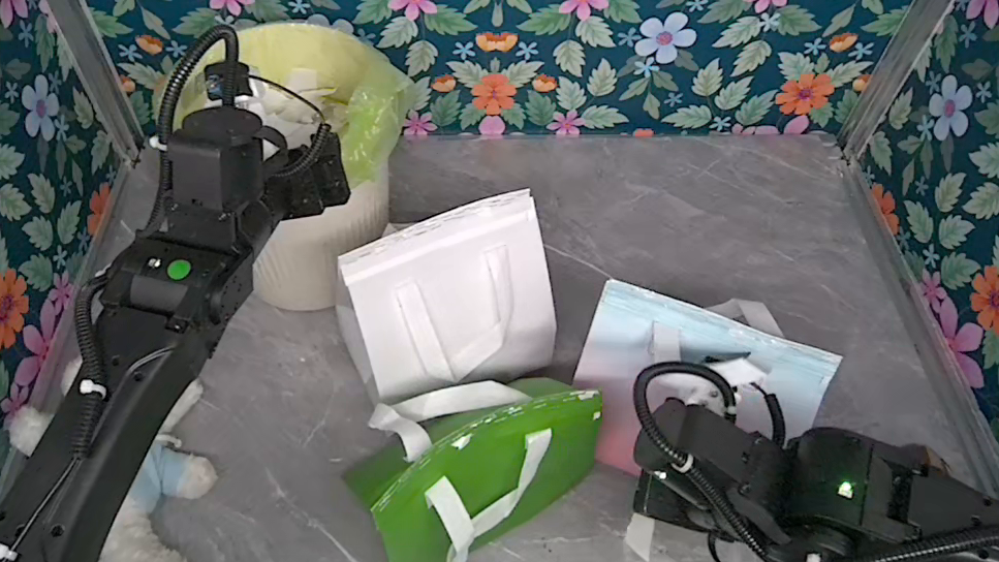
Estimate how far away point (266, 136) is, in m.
0.565
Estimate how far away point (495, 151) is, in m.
1.232
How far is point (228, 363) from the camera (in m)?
0.986
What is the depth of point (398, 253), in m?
0.804
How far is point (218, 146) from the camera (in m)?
0.522
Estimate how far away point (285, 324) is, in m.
1.019
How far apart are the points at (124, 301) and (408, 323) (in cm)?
37.2
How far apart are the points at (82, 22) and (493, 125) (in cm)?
62.8
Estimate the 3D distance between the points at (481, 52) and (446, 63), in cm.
5.8
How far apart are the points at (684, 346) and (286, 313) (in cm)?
52.9
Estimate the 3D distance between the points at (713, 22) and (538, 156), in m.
0.327
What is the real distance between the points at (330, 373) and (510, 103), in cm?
51.4
